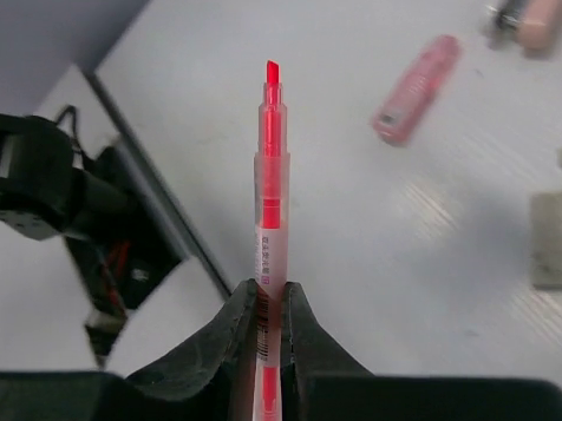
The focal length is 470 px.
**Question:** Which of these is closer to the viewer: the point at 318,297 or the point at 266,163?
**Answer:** Looking at the point at 318,297 and the point at 266,163, the camera sits closer to the point at 266,163.

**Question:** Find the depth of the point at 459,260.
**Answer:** Measured from the camera, the point at 459,260 is 282 mm away.

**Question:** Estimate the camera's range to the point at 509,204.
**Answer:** By my estimate, the point at 509,204 is 277 mm from the camera.

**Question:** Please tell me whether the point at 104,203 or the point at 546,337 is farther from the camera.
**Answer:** From the camera's viewpoint, the farther of the point at 104,203 and the point at 546,337 is the point at 104,203.

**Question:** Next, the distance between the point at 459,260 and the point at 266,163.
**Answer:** The point at 459,260 and the point at 266,163 sit about 194 mm from each other.

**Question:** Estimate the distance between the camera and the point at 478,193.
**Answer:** The photo places the point at 478,193 at a depth of 290 mm.

